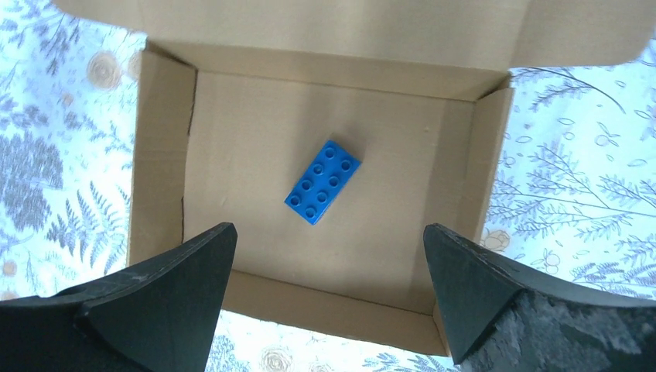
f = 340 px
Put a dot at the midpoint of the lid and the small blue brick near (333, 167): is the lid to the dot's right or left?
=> right
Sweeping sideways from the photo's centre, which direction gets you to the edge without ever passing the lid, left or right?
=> left
